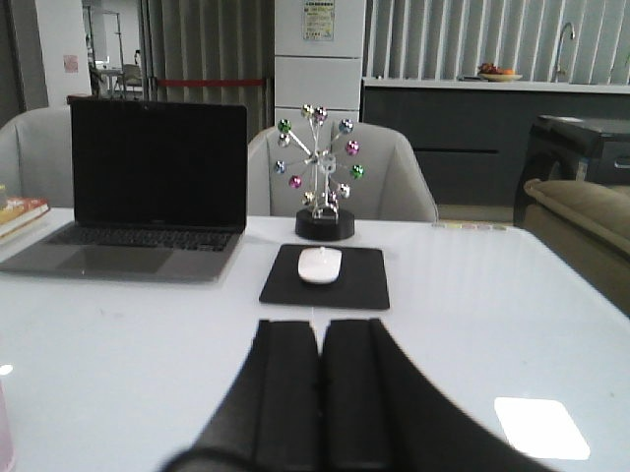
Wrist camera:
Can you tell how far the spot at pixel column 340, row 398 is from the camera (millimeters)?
91
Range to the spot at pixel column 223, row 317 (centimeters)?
56.0
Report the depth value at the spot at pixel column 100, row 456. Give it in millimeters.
365
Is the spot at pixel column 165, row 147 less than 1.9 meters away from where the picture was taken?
yes
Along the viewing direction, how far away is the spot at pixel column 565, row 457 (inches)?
14.5
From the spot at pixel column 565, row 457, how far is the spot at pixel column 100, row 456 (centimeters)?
34.9
